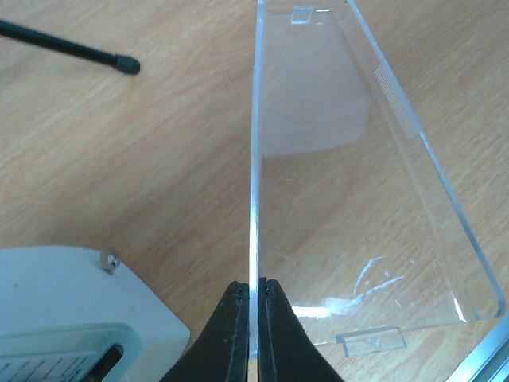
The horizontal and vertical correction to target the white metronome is 8.3 cm left and 4.8 cm down.
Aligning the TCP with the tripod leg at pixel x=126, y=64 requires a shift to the left.
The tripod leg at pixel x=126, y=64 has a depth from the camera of 30.9 cm.
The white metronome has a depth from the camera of 14.8 cm.
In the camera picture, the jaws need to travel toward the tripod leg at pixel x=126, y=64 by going up.
